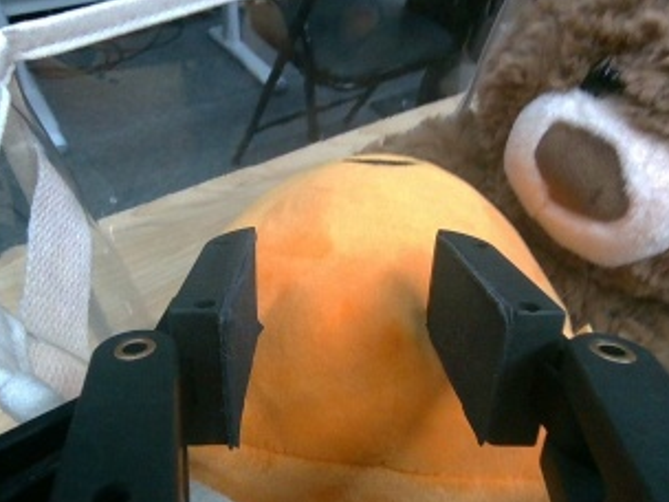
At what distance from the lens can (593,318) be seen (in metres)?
0.182

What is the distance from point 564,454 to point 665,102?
0.111 m

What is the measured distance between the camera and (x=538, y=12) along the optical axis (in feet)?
0.549

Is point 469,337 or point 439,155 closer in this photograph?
point 469,337

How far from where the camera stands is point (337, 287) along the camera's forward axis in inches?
4.29

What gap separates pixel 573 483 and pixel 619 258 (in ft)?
0.361

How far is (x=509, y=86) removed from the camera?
17.3 cm

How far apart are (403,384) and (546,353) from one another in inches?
1.36

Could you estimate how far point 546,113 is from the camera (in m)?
0.153

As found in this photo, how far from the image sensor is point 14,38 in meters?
0.132

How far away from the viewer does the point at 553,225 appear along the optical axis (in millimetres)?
160

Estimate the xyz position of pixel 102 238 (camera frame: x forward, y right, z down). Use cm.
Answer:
(35.0, -17.6, -0.9)

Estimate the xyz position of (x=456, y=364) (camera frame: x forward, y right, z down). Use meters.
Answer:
(0.093, 0.023, 0.022)

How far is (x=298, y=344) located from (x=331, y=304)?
11mm

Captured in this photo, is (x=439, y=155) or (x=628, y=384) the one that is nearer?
(x=628, y=384)

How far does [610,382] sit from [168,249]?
1.095 feet

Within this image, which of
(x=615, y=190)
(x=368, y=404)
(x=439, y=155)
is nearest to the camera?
(x=368, y=404)

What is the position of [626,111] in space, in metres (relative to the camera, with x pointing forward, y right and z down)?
(0.142, 0.083, -0.040)

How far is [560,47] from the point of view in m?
0.157

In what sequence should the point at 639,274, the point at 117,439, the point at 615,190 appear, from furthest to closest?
1. the point at 639,274
2. the point at 615,190
3. the point at 117,439

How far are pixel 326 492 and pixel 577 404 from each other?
63 mm

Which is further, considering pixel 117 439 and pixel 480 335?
pixel 480 335

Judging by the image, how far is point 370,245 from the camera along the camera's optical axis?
0.117 metres
